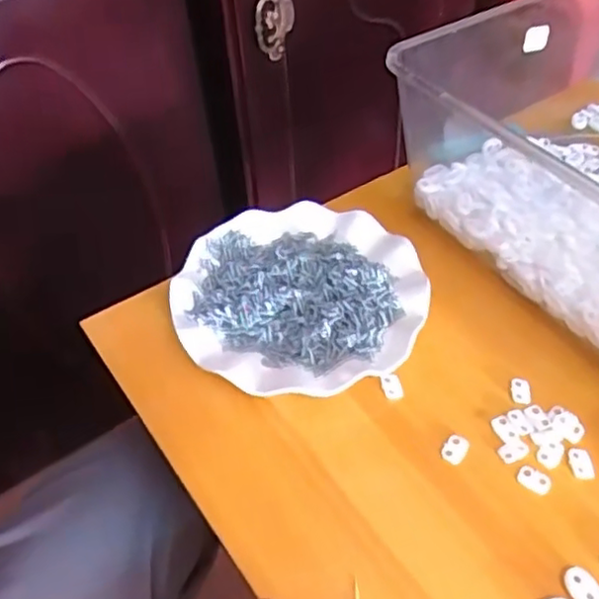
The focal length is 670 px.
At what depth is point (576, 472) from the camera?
0.40 m

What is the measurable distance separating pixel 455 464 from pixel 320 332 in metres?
0.13

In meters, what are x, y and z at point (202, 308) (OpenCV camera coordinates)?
(-0.069, 0.007, 0.483)

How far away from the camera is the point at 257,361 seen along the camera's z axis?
465 mm

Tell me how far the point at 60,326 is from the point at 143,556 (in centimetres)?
35.1

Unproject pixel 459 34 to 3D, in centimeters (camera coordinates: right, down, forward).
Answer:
(12.4, -20.5, 51.3)

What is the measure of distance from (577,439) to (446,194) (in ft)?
0.73

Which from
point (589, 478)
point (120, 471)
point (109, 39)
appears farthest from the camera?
point (109, 39)

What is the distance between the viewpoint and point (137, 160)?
0.79m

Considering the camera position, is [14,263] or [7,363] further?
[14,263]

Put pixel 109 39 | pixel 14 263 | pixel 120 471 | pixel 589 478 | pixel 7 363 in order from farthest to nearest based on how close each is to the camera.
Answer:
pixel 14 263, pixel 7 363, pixel 109 39, pixel 120 471, pixel 589 478

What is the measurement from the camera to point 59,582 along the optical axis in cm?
49.3

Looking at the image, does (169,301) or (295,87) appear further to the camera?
(295,87)

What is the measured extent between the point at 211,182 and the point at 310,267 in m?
0.37

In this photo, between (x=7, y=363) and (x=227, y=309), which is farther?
(x=7, y=363)

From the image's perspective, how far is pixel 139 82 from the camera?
0.72m

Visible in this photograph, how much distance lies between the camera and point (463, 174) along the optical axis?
557 mm

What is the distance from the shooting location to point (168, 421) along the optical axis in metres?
0.45

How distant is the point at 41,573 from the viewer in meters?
0.49

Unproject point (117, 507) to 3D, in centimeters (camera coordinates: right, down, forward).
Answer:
(-13.9, 15.9, 51.8)

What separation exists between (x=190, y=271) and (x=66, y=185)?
35.8 cm

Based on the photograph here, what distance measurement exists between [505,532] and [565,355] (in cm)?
15.1

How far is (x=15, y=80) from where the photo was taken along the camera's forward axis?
2.109ft
